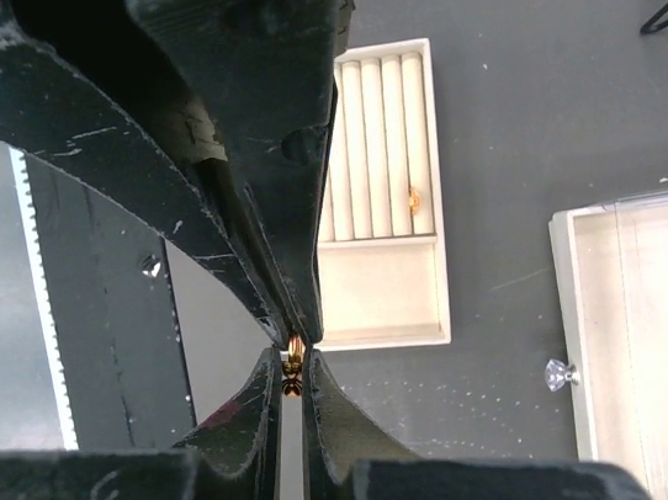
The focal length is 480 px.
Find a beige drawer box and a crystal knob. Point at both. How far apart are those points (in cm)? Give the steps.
Beige drawer box: at (641, 365), depth ≈ 33.7 cm
Crystal knob: at (553, 375), depth ≈ 33.2 cm
Offset in the image plane ≈ 6.6 cm
Depth offset = 33.7 - 33.2 = 0.5 cm
Distance = √(offset in the image plane² + depth offset²) = √(6.6² + 0.5²) = 6.6 cm
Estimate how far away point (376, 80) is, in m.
0.375
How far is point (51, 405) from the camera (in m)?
0.445
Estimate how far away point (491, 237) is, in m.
0.382
